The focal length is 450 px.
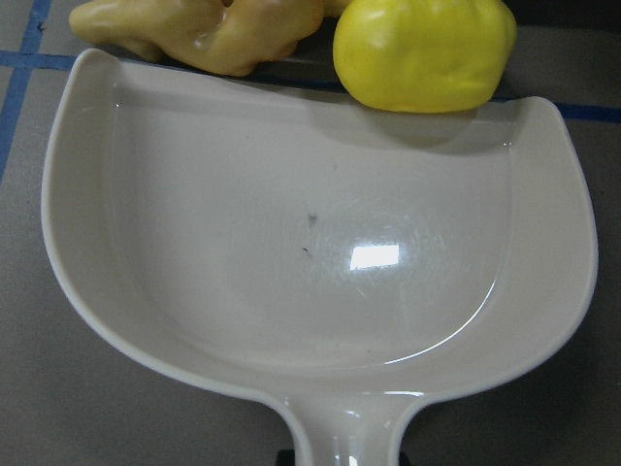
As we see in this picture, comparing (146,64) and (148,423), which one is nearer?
(148,423)

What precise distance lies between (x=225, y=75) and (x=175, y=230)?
88mm

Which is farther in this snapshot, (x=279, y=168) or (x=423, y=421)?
(x=279, y=168)

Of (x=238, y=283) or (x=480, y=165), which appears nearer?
(x=238, y=283)

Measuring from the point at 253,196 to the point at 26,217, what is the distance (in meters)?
0.111

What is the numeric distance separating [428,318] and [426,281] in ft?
0.060

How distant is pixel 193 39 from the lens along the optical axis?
0.725 ft

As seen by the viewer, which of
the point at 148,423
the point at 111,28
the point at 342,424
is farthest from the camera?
the point at 111,28

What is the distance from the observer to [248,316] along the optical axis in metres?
0.211

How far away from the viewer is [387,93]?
0.680ft

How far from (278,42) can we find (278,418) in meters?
0.179

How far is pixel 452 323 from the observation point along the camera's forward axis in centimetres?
21.6

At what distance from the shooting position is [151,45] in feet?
0.753

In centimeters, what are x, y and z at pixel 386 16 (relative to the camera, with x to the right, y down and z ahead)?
(3.2, -9.1, 18.8)

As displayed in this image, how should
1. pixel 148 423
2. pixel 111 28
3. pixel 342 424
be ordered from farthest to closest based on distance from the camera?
pixel 111 28 > pixel 148 423 > pixel 342 424

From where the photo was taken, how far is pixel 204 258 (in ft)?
0.713

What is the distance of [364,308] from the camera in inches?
8.46

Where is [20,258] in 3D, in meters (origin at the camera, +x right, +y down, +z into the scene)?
(-0.139, 0.011, 0.215)

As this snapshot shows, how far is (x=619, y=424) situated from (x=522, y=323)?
0.244ft

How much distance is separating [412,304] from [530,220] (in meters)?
0.074

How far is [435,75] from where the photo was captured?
0.202 metres

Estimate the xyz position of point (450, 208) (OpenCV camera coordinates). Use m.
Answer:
(0.072, -0.014, 0.233)

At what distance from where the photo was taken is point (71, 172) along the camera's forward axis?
0.210m
